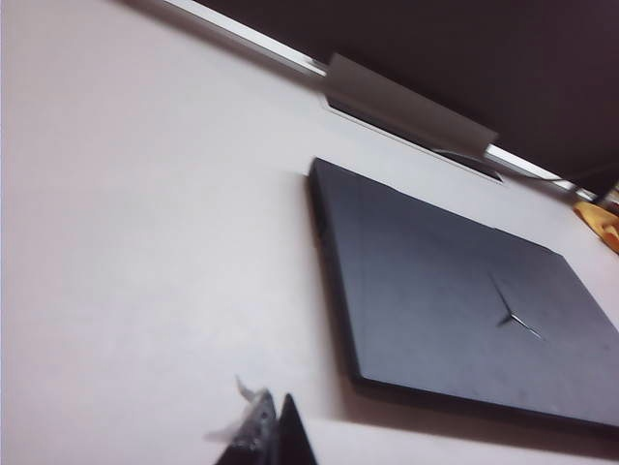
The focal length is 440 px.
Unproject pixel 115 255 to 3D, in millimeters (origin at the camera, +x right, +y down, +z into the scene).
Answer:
(-125, 13, 273)

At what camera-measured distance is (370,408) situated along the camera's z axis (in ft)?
0.910

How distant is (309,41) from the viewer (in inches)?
28.27

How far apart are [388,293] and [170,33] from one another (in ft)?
1.547

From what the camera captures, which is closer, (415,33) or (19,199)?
(19,199)

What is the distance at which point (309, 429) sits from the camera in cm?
24.6

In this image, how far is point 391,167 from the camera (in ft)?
1.984

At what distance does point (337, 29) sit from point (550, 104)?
1.513ft

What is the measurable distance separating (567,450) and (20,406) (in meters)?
0.362

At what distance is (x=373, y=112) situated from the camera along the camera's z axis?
75.8 centimetres

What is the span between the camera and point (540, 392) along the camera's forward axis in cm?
33.5

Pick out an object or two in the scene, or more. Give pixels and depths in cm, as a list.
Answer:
- small emblem (513,318): 40.0 cm

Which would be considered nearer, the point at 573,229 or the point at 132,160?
the point at 132,160

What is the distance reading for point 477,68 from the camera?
31.08 inches

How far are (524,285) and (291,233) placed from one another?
0.256 metres

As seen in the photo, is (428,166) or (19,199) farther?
(428,166)

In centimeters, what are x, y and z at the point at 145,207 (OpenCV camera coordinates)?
(-12.3, -1.9, 31.6)

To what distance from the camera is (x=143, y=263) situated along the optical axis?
278 mm
